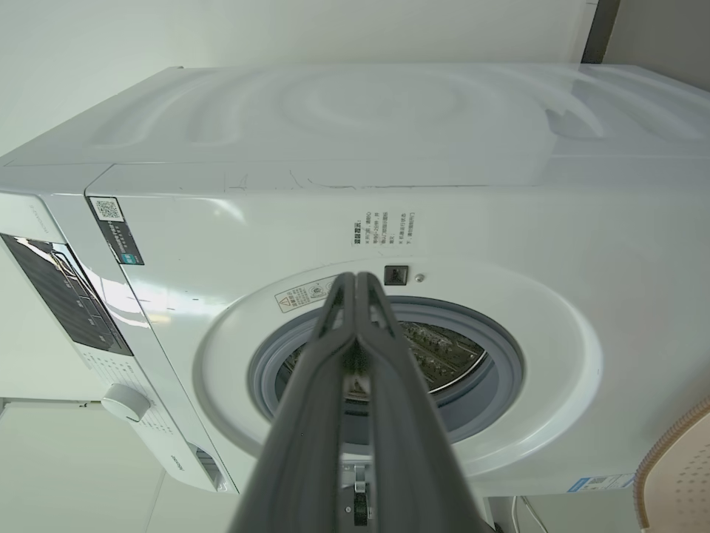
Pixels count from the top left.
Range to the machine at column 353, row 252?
31 centimeters.
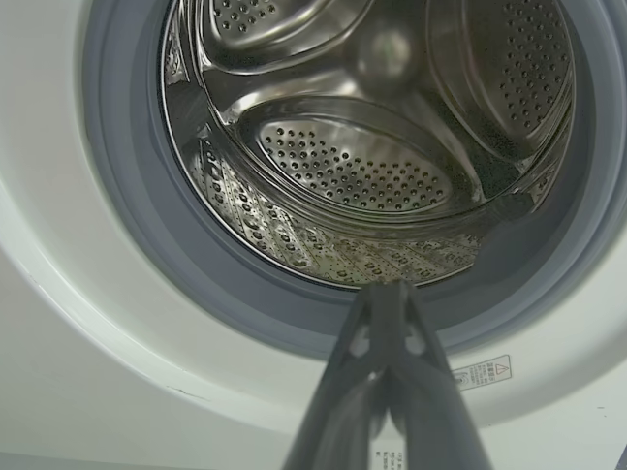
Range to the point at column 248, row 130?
72 centimeters.
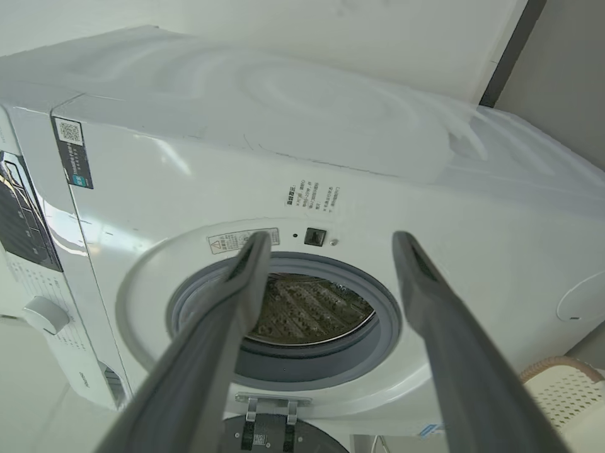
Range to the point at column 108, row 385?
56 centimeters.
